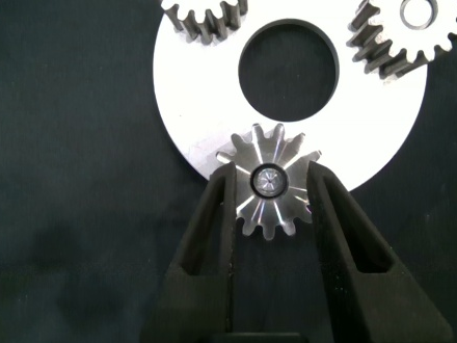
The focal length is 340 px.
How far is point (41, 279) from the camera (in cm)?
19.2
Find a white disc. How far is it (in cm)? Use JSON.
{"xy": [380, 114], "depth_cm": 16.6}
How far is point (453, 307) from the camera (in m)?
0.18
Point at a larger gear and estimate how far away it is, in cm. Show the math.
Pixel: (268, 194)
Opposite edges: (258, 126), (295, 231)
Size in pixels = √((295 − 258)² + (231 − 126)²) = 111 px
True size ≈ 4.6 cm
Depth = focal length × true size / size in pixels = 340 × 4.6 / 111 = 14.1 cm
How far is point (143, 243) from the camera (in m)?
0.19
